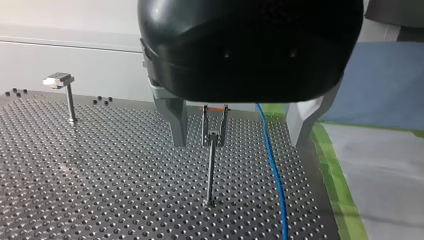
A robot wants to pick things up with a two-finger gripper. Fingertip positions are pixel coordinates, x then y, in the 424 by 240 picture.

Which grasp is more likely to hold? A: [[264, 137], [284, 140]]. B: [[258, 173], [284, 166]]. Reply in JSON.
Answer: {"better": "B", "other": "off_balance"}

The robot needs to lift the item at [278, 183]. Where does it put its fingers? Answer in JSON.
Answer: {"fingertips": [[263, 165], [278, 166]]}

